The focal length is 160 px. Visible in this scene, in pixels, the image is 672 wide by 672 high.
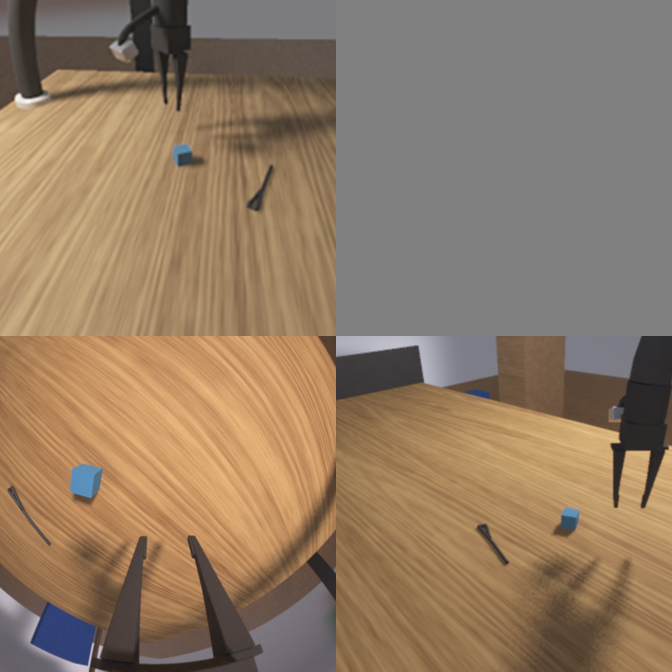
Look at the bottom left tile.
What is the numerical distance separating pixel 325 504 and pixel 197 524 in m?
0.31

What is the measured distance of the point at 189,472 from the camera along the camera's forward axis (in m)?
0.19

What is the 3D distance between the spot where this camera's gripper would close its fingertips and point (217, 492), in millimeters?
99

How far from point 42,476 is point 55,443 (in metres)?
0.06

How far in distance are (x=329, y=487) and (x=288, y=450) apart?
0.561 feet

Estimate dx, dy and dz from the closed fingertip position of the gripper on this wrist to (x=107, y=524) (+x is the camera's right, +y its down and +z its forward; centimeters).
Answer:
(-8.7, -0.2, 6.7)

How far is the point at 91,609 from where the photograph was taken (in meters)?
0.33

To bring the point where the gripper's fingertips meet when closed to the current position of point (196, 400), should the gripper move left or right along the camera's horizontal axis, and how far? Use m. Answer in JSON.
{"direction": "right", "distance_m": 0.034}

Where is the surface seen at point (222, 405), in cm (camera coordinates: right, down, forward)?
(6.6, -11.7, 15.6)

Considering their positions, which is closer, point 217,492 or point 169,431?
point 169,431

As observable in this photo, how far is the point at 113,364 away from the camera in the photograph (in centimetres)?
12.7

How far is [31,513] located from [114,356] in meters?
0.27

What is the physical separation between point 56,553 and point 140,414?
280 millimetres

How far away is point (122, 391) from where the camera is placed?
14.4 cm

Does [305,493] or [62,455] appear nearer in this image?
[62,455]

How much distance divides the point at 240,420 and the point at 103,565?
310 mm

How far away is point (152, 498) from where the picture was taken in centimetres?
20.3

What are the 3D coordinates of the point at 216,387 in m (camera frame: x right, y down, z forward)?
(0.059, -0.137, 0.146)

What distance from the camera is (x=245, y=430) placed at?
169mm

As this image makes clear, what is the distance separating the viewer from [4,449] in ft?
0.49

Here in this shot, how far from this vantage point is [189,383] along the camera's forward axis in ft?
0.47

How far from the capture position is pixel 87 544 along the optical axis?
0.23 meters

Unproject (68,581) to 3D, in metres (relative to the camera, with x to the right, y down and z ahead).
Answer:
(-0.223, 0.175, 0.278)
